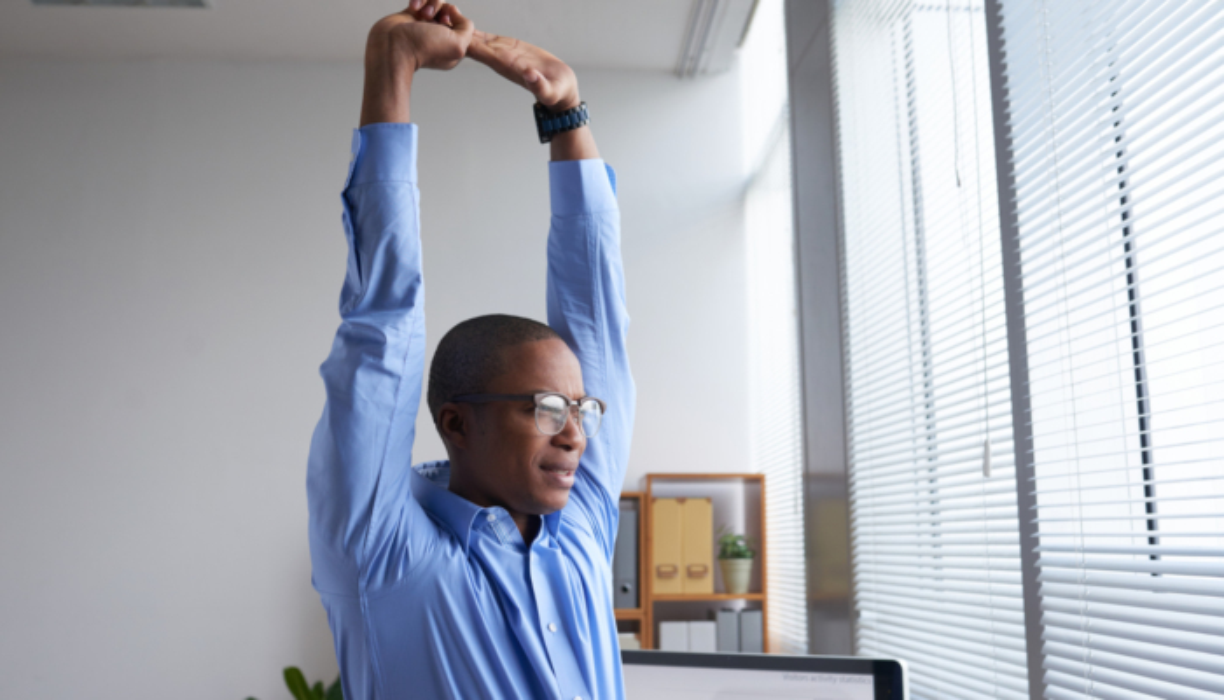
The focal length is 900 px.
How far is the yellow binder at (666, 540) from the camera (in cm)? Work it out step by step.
Endpoints: (666, 498), (667, 593)
True size ≈ 35.4 cm
Size in pixels = √((667 - 666)² + (593 - 498)²) = 95 px
Depth = focal length × true size / size in pixels = 900 × 35.4 / 95 = 335.4 cm
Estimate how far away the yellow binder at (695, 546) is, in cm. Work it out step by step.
Endpoints: (696, 498), (698, 593)
True size ≈ 35.4 cm
Size in pixels = √((698 - 696)² + (593 - 498)²) = 95 px
Depth = focal length × true size / size in pixels = 900 × 35.4 / 95 = 335.4 cm
